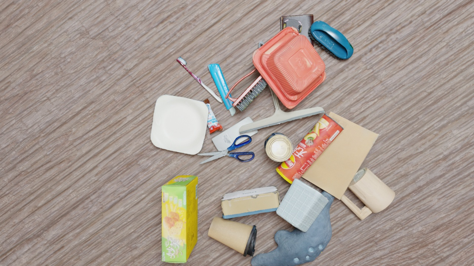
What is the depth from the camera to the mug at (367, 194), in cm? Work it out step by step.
Opposite edges: (355, 174), (389, 205)
True size across the line of sight ≈ 13.1 cm
Apparent size = √((389 − 355)² + (205 − 174)²) = 46 px
Focal length ≈ 340 px
Distance from the camera = focal length × true size / apparent size = 340 × 13.1 / 46 = 96.8 cm
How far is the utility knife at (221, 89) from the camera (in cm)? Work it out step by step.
Opposite edges: (212, 63), (233, 115)
True size across the line of sight ≈ 16.5 cm
Apparent size = √((233 − 212)² + (115 − 63)²) = 56 px
Distance from the camera = focal length × true size / apparent size = 340 × 16.5 / 56 = 100.2 cm
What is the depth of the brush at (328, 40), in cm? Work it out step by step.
Opposite edges: (312, 24), (351, 55)
True size across the line of sight ≈ 14.1 cm
Apparent size = √((351 − 312)² + (55 − 24)²) = 50 px
Distance from the camera = focal length × true size / apparent size = 340 × 14.1 / 50 = 95.9 cm
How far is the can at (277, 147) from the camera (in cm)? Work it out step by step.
Opposite edges: (278, 132), (278, 162)
True size across the line of sight ≈ 8.4 cm
Apparent size = 162 − 132 = 30 px
Distance from the camera = focal length × true size / apparent size = 340 × 8.4 / 30 = 95.2 cm
